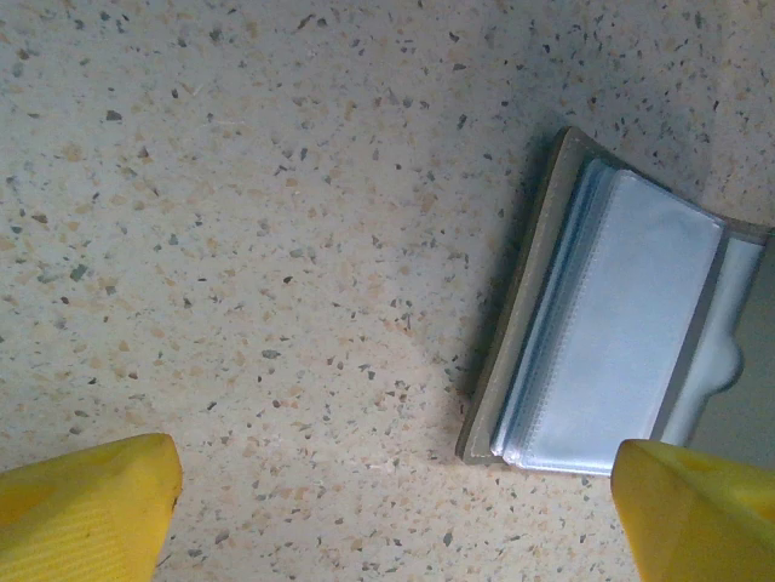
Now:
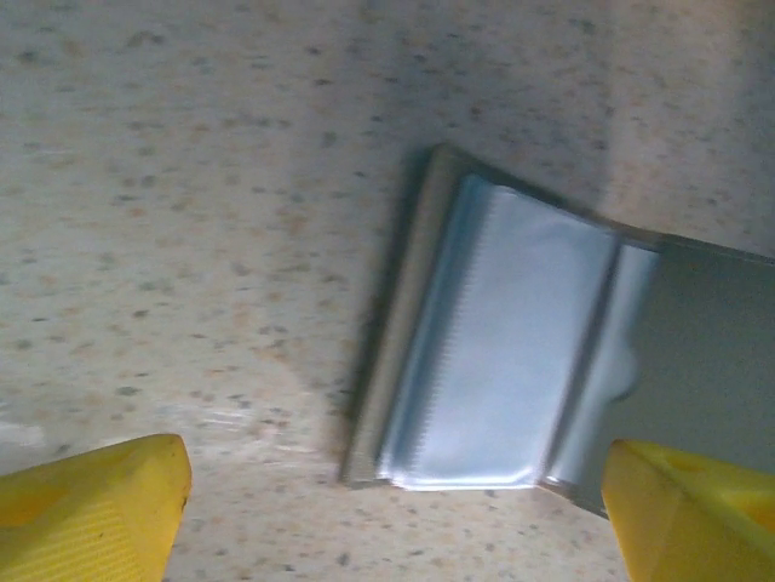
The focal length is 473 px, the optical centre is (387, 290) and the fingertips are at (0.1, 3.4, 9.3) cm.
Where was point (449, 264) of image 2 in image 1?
[572, 245]
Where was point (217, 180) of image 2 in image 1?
[363, 155]
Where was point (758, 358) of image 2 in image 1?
out of view
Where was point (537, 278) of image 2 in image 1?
[651, 263]
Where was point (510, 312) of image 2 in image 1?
[625, 295]
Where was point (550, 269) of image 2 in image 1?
[664, 256]
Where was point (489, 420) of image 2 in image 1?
[600, 403]
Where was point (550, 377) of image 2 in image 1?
[658, 364]
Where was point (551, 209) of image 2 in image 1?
[667, 195]
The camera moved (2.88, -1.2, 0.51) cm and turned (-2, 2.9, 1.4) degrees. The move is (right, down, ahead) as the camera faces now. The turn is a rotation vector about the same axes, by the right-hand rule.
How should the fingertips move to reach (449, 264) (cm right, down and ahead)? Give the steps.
Same point in image 1: (572, 245)
Lens distortion: small
Corrected for the turn = (572, 245) rotated by (2, -2.9, -1.4) degrees = (544, 225)
Disparity in x = 544 - 449 = 95 px
Pixels from centre = 544 - 387 = 157 px
Depth = (focal length * move right - pixels from centre * move ahead) / disparity = (473 * 2.88 - 157 * 0.51) / 95 = (1362.24 - 80.07) / 95 = 1282.17 / 95 = 13.5 cm
Right of the camera = (x - centre x) * depth / focal length = (449 - 387) * 13.5 / 473 = 1.8 cm
Down from the camera = (y - centre y) * depth / focal length = (264 - 290) * 13.5 / 473 = -0.7 cm
From the fingertips = (right, down, depth) - fingertips = (1.8, -0.7, 13.5) - (0.1, 3.4, 9.3) = (1.7, -4.1, 4.2) cm
Is that point where the fingertips would close? no
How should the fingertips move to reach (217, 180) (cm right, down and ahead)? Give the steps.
Same point in image 1: (363, 155)
Lens distortion: small
Corrected for the turn = (363, 155) rotated by (2, -2.9, -1.4) degrees = (335, 137)
Disparity in x = 335 - 217 = 118 px
Pixels from centre = 335 - 387 = -52 px
Depth = (focal length * move right - pixels from centre * move ahead) / disparity = (473 * 2.88 - (-52) * 0.51) / 118 = (1362.24 - (-26.52)) / 118 = 1388.76 / 118 = 11.8 cm
Right of the camera = (x - centre x) * depth / focal length = (217 - 387) * 11.8 / 473 = -4.2 cm
Down from the camera = (y - centre y) * depth / focal length = (180 - 290) * 11.8 / 473 = -2.7 cm
From the fingertips = (right, down, depth) - fingertips = (-4.2, -2.7, 11.8) - (0.1, 3.4, 9.3) = (-4.3, -6.1, 2.5) cm
Is that point where the fingertips would close? no
